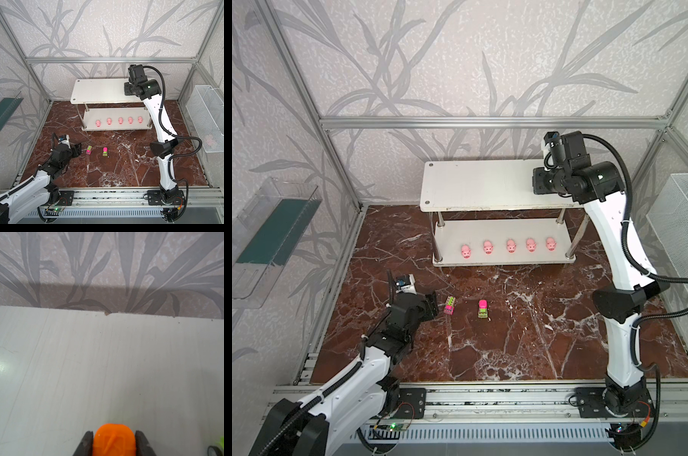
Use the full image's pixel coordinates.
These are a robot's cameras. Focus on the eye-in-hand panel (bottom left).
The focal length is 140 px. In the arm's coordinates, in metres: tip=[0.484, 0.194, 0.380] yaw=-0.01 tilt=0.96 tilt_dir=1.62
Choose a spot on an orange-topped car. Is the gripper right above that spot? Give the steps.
Orange-topped car: at (113, 452)
Going straight down, the gripper lands at: (110, 437)
Offset right in the image ≈ 0.003 m
Offset up in the image ≈ -0.007 m
Image right, in the arm's axes = (cos(yaw), sin(yaw)) = (cos(-0.01), sin(-0.01)) = (1.000, -0.010)
Image up, in the arm's axes = (-sin(yaw), cos(yaw)) = (0.010, 1.000)
Move = offset right · image right + offset up · image up = 0.003 · (1.000, -0.010) + (-0.007) · (0.010, 1.000) = (0.003, -0.007) m
New position = tip + move = (0.484, 0.194) + (0.003, -0.007) = (0.487, 0.187) m
Length of the move = √(0.003² + (-0.007)²) = 0.008 m
Lined up (within 0.02 m)? 0.008 < 0.02, so yes
